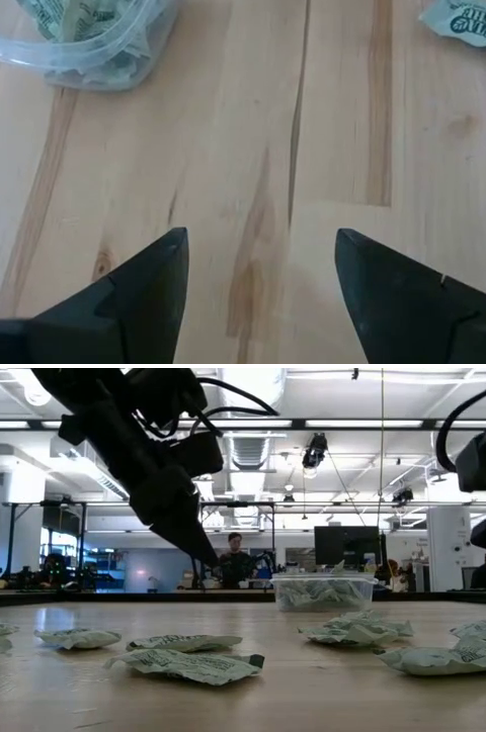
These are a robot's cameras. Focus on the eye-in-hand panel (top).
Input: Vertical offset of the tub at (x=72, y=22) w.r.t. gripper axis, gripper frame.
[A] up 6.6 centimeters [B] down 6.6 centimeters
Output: A
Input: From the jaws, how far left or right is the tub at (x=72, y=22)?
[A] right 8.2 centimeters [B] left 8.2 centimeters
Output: B
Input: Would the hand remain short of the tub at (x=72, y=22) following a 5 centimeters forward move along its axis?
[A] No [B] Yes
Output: B
